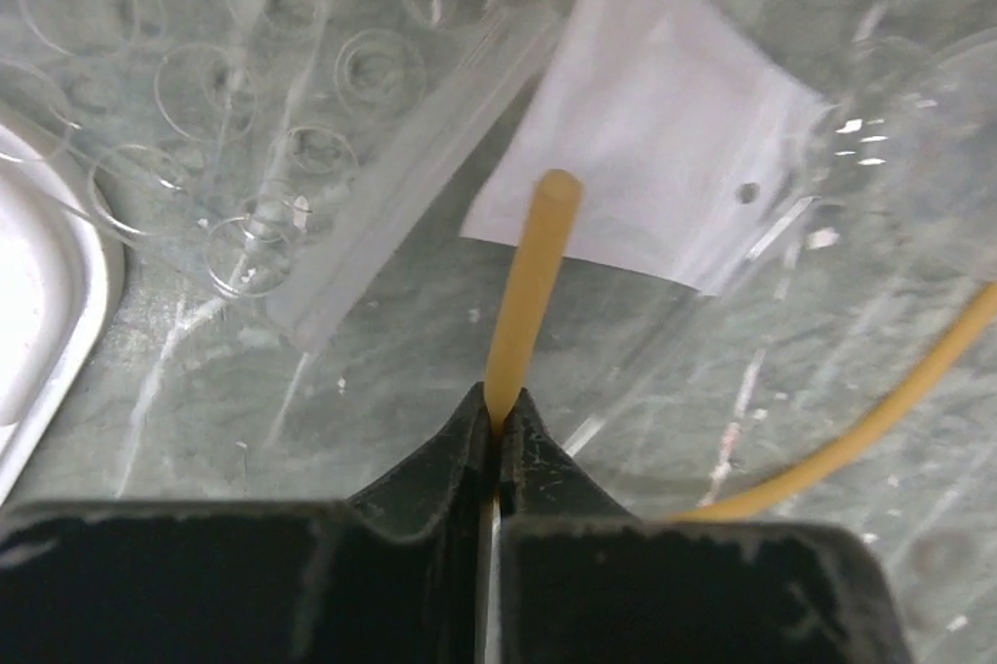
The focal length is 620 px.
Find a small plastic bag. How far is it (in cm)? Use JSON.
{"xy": [667, 115], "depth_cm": 13.5}
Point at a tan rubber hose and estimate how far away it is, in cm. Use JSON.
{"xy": [837, 455], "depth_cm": 22.3}
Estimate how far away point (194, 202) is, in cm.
13.0
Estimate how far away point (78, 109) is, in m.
0.12
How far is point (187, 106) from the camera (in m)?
0.12
